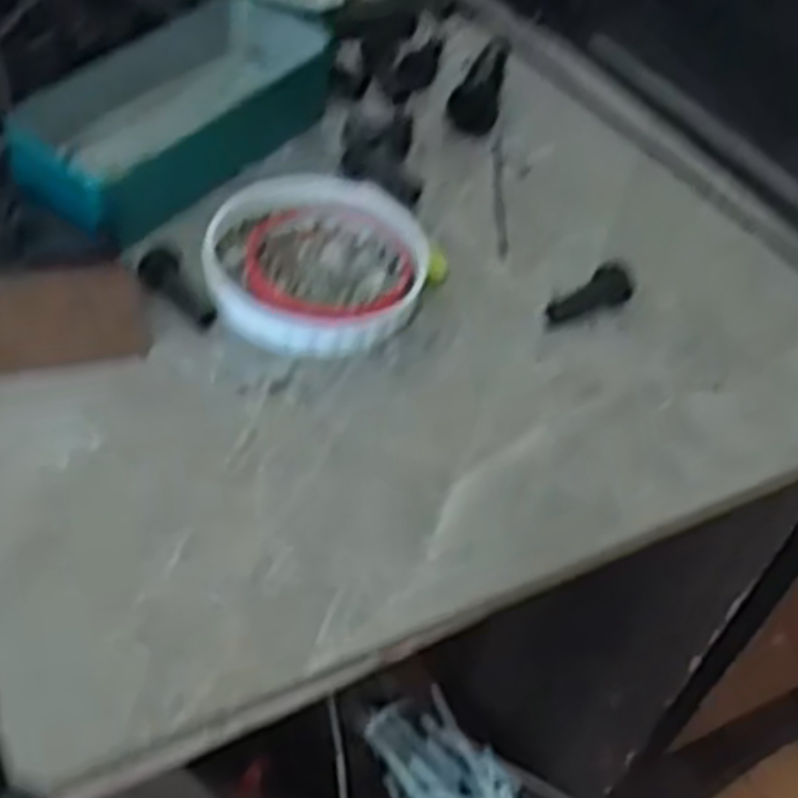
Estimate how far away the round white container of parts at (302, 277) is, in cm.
49.3
